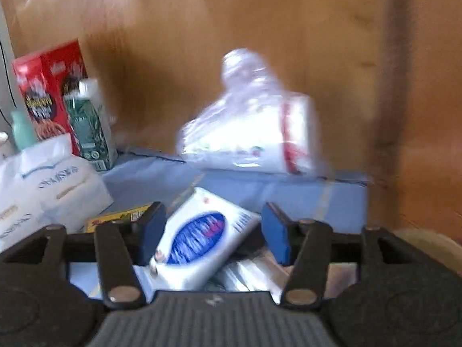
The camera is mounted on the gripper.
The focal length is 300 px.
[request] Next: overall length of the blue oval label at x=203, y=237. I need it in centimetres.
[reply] 6.2cm
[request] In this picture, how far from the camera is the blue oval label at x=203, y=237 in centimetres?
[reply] 23.3cm
